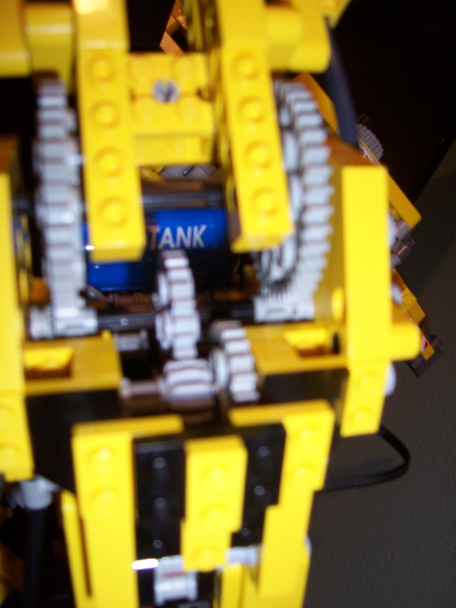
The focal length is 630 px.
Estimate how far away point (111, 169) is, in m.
0.100
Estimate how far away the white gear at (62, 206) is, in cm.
11.5
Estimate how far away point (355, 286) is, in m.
0.118
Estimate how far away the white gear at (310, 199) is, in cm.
12.3
